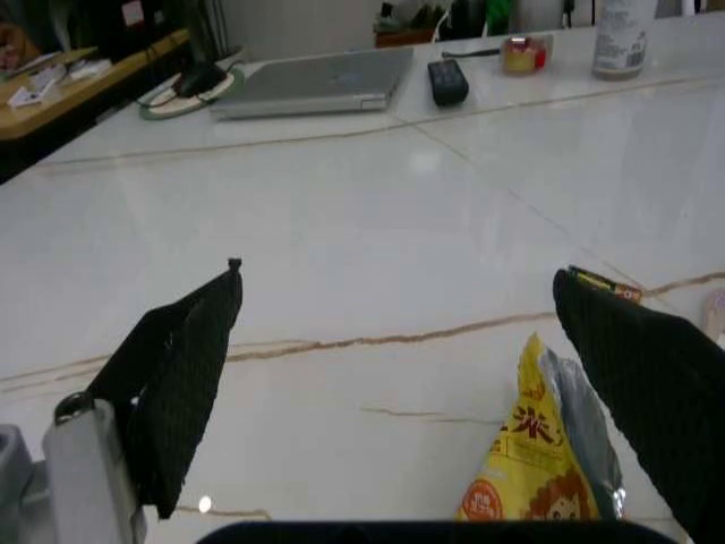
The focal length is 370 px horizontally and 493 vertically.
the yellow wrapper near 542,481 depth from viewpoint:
162 mm
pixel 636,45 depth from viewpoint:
430 mm
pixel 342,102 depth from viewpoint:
528 mm
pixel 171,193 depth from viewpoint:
477 mm
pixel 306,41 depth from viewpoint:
2488 mm
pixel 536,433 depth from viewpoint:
177 mm
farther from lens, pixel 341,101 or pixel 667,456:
pixel 341,101
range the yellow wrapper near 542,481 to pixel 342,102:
458 mm
